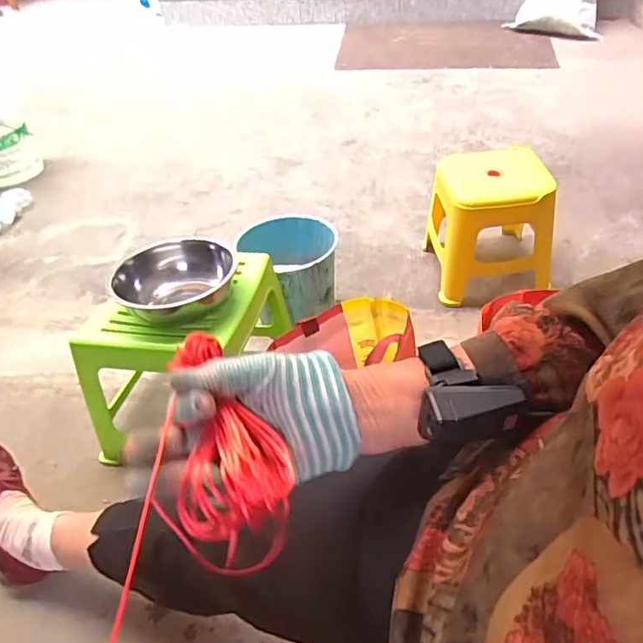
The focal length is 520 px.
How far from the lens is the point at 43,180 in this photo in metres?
1.929

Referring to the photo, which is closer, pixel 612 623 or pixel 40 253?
pixel 612 623

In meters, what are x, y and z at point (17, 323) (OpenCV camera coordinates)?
(-0.755, 0.001, 1.388)

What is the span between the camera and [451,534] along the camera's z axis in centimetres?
30.3

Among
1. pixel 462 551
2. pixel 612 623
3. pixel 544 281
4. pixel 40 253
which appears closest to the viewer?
pixel 612 623

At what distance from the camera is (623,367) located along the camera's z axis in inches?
8.61

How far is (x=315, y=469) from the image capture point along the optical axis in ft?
1.206

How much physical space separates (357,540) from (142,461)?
0.546 feet

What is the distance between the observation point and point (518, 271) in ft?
3.937

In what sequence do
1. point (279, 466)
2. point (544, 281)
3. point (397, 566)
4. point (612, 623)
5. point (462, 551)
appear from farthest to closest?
point (544, 281), point (397, 566), point (279, 466), point (462, 551), point (612, 623)

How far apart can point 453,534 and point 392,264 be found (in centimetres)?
109.7

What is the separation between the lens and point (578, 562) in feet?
0.659

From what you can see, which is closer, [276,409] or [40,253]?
[276,409]

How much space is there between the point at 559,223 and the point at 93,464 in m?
1.275

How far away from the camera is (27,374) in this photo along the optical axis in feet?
3.965

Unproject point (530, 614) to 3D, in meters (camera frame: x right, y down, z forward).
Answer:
(0.092, 0.127, 0.223)

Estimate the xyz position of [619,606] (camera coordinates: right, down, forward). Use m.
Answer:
(0.102, 0.096, 0.170)

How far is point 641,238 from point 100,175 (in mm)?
1715

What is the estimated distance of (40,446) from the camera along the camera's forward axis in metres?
1.078

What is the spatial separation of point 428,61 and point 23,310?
6.284 feet

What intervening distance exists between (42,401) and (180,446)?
0.927 meters

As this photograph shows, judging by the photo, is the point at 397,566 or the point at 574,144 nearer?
the point at 397,566

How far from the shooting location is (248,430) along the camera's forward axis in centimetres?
35.4
